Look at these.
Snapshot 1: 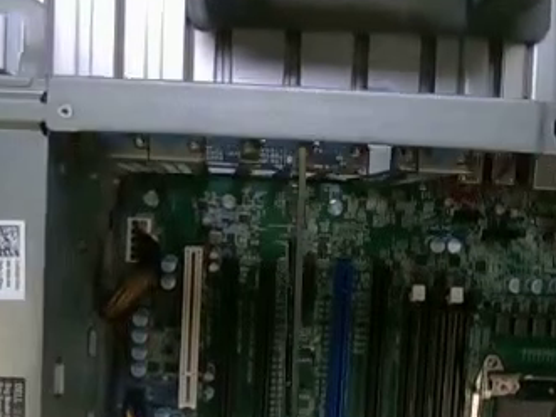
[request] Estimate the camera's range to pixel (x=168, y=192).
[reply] 0.358 meters
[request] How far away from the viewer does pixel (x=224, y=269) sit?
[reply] 0.358 meters
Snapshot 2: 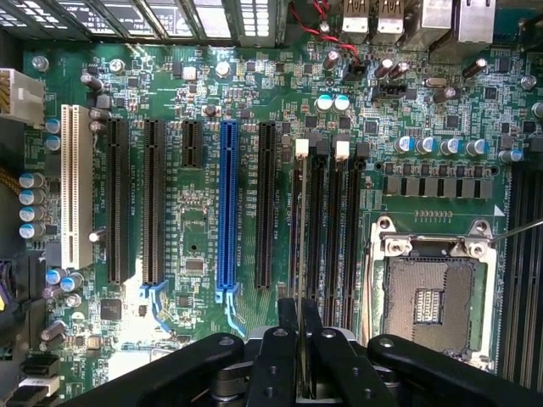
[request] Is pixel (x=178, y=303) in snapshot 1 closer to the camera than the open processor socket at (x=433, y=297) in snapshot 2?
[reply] No
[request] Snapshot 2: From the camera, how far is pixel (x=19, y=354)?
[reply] 0.170 meters
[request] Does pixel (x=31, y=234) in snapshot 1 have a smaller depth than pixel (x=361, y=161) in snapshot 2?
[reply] No
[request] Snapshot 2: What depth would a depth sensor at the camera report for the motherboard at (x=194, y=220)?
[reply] 0.189 meters
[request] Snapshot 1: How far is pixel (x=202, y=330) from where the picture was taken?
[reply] 0.357 meters
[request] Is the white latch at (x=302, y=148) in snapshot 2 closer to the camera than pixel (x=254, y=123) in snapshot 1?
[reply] Yes
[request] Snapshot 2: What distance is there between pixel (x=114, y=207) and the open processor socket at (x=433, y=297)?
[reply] 0.185 meters
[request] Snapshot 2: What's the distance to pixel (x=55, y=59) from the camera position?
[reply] 0.182 meters
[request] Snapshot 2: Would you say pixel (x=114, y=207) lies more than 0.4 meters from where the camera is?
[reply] No
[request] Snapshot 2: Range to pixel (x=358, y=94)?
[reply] 0.185 meters
